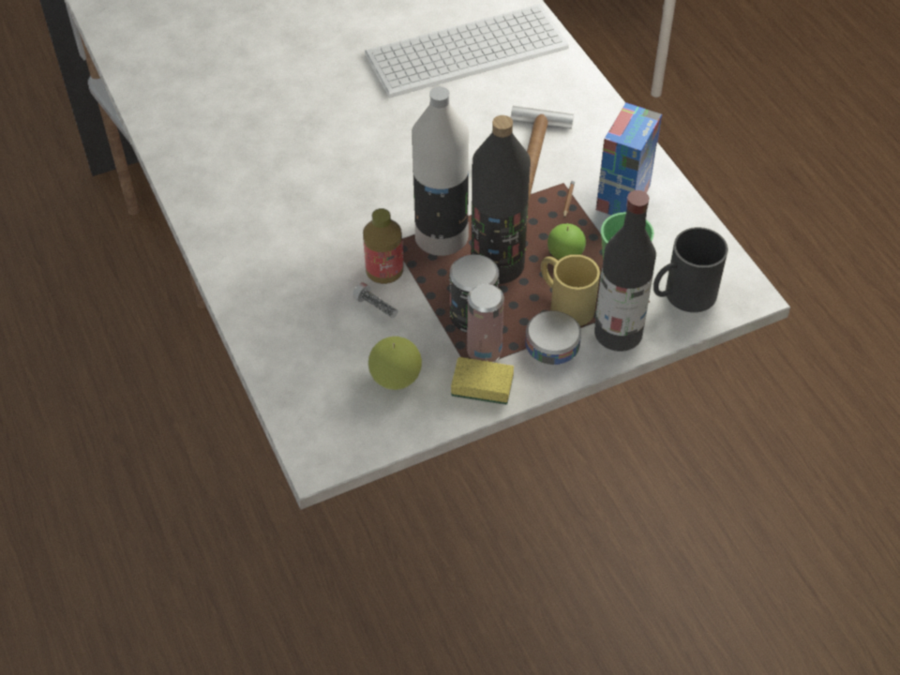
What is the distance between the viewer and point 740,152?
3666mm

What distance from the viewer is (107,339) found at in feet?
10.761

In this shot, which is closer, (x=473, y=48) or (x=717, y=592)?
(x=473, y=48)

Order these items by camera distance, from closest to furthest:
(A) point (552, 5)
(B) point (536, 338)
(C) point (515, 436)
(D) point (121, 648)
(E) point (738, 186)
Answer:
(B) point (536, 338)
(D) point (121, 648)
(C) point (515, 436)
(E) point (738, 186)
(A) point (552, 5)

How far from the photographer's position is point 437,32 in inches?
100.63

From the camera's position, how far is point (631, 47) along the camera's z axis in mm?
3934

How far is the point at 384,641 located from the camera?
109.89 inches

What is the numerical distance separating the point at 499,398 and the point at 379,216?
0.343 metres

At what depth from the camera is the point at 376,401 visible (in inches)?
80.68

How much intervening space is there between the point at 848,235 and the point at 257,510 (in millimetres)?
1652

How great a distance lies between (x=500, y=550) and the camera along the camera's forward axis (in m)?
2.920

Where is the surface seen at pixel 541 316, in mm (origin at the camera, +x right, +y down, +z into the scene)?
(141, -33, 2102)

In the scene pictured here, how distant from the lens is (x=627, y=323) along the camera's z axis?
2050mm

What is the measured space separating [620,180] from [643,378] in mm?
1064

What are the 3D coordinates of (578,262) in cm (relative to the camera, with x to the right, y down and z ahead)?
(20.0, -11.6, 211.4)

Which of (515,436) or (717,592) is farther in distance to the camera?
(515,436)

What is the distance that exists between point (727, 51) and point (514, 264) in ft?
6.628
